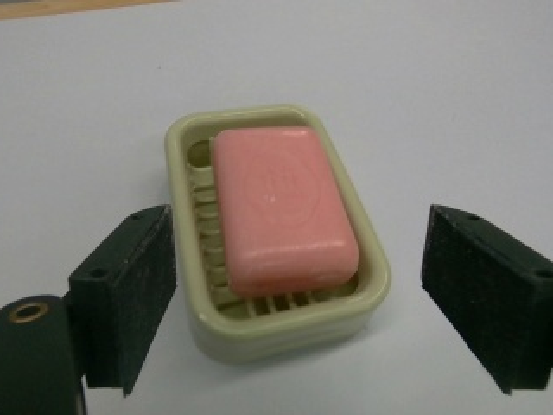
Q1. How far is the pale green ribbed soap dish seen at 189,146 from the pink soap bar seen at 280,204?
1: 0.428 m
2: 0.071 m
3: 0.235 m
4: 0.129 m
A1. 2: 0.071 m

Q2. How far is pixel 495,241 from pixel 50,220?
1: 0.098 m
2: 0.193 m
A2. 2: 0.193 m

Q3. How far is pixel 406,393 from pixel 341,146?
1: 0.075 m
2: 0.143 m
3: 0.040 m
A3. 2: 0.143 m

Q4. How far is pixel 235,92 from pixel 332,118?
1: 0.263 m
2: 0.135 m
3: 0.069 m
4: 0.036 m
A4. 3: 0.069 m

